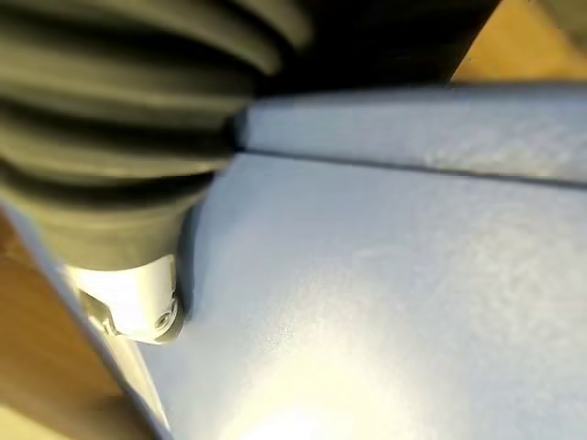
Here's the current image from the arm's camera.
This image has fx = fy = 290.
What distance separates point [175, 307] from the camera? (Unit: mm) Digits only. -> 120
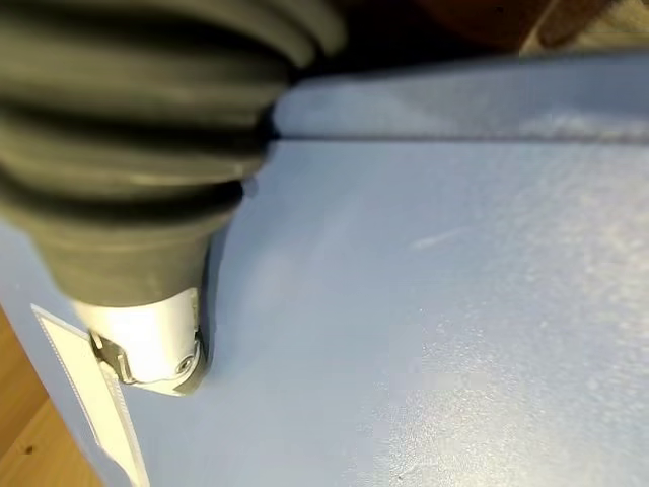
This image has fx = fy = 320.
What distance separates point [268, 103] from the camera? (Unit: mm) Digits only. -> 73
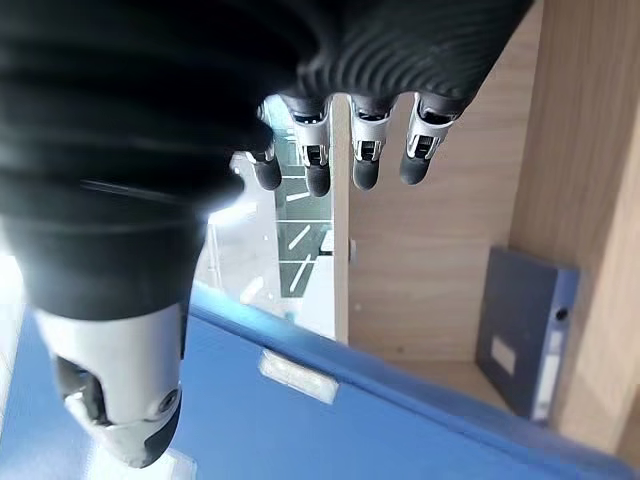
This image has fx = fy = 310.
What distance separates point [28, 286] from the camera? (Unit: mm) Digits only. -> 66
